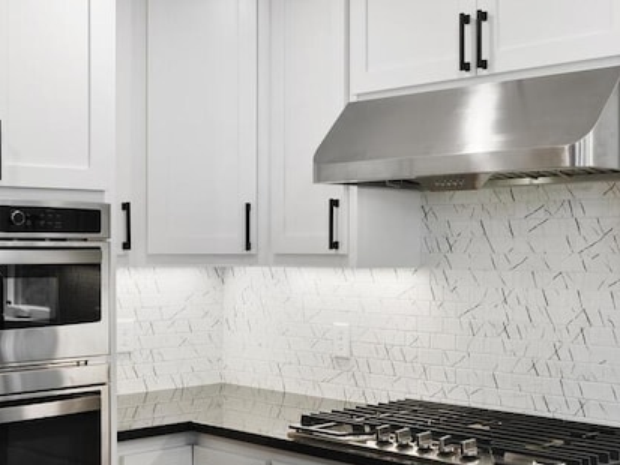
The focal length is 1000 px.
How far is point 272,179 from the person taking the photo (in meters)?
3.57

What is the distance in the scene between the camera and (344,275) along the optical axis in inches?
146

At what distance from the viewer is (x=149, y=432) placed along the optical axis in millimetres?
3159

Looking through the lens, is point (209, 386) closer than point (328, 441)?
No

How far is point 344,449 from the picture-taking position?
2.78 m

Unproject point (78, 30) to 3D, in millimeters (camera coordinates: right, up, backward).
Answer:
(-655, 572, -2873)

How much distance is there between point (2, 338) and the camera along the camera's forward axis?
2656 mm

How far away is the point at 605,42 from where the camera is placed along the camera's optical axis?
2632mm

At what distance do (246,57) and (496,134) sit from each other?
1.19 m

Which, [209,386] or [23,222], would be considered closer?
[23,222]

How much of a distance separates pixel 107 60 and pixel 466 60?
1.04 m

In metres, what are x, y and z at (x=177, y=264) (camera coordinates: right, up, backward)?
(-0.47, -0.12, -3.58)

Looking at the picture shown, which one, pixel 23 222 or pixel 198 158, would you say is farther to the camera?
pixel 198 158

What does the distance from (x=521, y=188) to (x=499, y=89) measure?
1.44 feet

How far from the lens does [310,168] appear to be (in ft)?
11.3

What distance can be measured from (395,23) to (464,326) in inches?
39.5

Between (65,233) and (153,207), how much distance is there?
758mm

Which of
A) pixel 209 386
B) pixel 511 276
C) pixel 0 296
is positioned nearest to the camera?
pixel 0 296

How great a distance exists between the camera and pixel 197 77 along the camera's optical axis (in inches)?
141

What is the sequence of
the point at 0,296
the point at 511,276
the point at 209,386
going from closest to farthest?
the point at 0,296
the point at 511,276
the point at 209,386

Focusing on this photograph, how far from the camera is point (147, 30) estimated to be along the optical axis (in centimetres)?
356

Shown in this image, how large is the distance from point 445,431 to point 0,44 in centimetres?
162

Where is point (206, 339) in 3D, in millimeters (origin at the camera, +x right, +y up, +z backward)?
(-422, -437, -4074)
